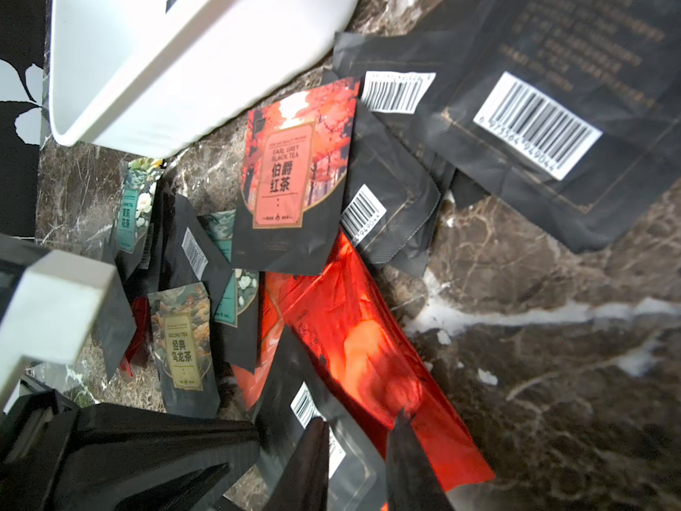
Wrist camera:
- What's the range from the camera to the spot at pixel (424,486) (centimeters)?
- 6.1 cm or so.
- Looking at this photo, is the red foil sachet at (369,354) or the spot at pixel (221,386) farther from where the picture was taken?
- That's the spot at pixel (221,386).
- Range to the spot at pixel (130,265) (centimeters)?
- Looks like 23.7 cm.
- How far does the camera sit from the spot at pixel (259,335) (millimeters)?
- I'd say 163 mm.
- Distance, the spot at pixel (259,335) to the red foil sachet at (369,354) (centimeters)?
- About 7.7 cm, straight-line.
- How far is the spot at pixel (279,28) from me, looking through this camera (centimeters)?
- I'd estimate 12.7 cm.
